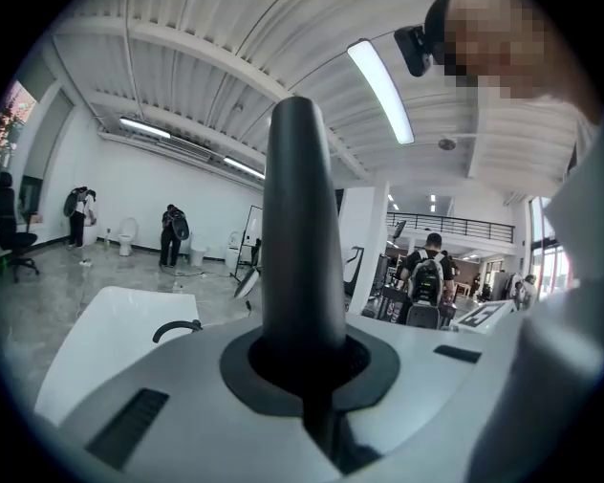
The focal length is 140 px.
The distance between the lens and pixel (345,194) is 127.2in.
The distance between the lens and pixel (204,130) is 77.7in.
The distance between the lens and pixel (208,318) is 60.3in.
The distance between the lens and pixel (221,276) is 118.2in.
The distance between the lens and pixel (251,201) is 174.6in.
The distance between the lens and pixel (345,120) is 59.9in.
